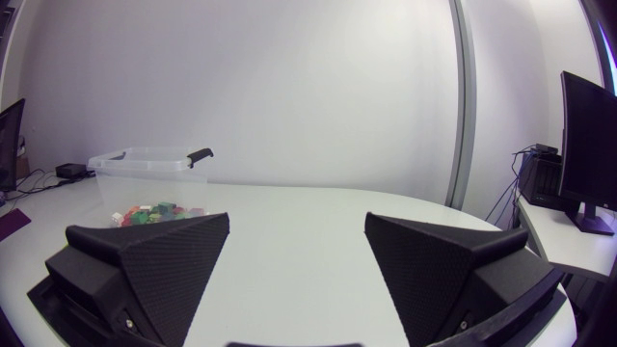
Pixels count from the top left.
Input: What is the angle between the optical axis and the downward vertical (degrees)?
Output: 75°
